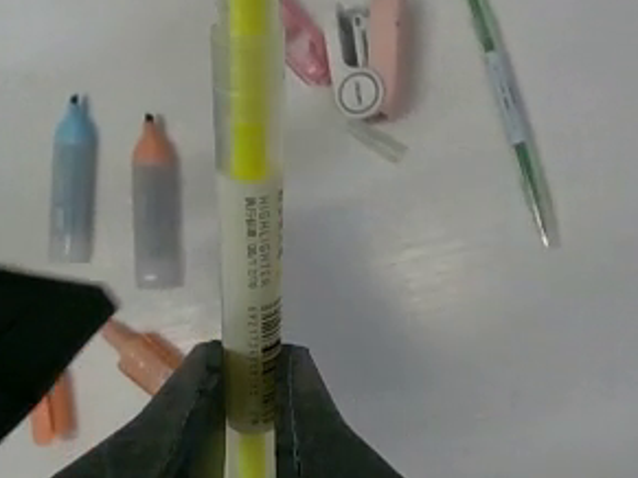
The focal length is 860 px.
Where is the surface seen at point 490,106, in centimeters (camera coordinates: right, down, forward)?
(8.5, -6.6, 43.8)

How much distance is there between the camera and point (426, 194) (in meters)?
0.45

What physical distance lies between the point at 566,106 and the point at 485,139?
0.04 meters

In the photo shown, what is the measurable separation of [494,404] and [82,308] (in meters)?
0.22

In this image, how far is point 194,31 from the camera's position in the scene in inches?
19.68

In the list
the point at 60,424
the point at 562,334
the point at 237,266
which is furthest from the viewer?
the point at 60,424

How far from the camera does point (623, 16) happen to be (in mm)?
416

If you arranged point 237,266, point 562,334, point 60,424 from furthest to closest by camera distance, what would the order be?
1. point 60,424
2. point 562,334
3. point 237,266

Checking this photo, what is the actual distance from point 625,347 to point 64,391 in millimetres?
324

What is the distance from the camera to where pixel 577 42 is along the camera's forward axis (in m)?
0.42

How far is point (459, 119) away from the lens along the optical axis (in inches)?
17.44

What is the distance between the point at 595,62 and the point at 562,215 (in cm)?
7.5

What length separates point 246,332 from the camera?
0.14m

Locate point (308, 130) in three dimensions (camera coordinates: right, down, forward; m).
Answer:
(-0.007, -0.059, 0.472)

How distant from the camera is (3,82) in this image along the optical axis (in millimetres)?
550

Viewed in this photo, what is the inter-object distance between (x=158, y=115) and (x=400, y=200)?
0.16 meters

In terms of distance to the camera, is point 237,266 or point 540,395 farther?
point 540,395

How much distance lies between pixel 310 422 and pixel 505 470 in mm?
350

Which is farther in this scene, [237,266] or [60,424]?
[60,424]

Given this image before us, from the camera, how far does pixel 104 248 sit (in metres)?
0.52

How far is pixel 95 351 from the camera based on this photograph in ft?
1.70

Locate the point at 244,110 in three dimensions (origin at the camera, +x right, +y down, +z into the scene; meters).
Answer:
(-0.010, -0.018, 0.118)

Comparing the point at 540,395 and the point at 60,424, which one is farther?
the point at 60,424
